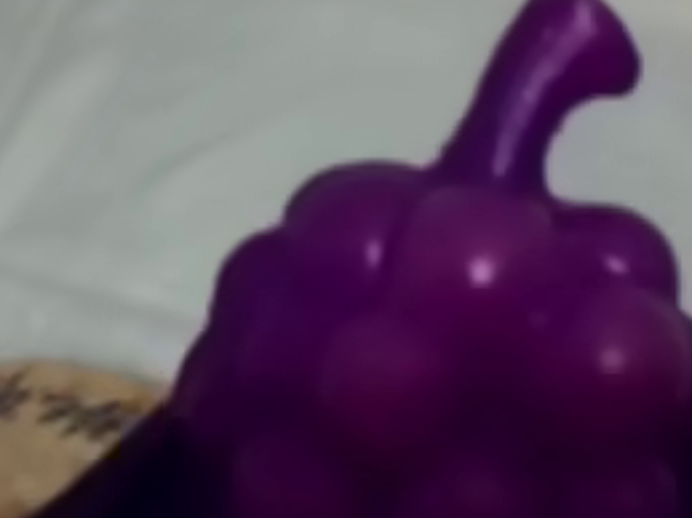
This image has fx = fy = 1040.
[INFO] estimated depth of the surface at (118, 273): 19.0 inches.
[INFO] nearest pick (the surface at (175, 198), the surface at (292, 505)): The surface at (292, 505).
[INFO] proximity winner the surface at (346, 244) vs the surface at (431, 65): The surface at (346, 244).
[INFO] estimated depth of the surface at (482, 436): 4.1 inches.
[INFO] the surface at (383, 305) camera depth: 4.2 inches.
